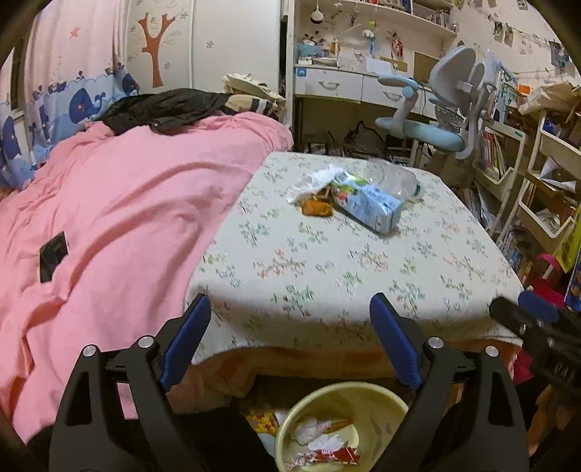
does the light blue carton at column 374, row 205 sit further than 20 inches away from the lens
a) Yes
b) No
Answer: b) No
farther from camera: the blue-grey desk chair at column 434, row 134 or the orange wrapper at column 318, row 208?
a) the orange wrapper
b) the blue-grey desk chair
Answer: b) the blue-grey desk chair
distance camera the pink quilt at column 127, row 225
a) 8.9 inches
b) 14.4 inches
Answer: a) 8.9 inches
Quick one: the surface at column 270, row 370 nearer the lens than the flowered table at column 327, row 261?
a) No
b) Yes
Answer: a) No
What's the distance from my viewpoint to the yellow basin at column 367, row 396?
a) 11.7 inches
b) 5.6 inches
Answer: a) 11.7 inches
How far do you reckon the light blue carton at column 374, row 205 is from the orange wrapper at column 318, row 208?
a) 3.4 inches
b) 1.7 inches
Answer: a) 3.4 inches
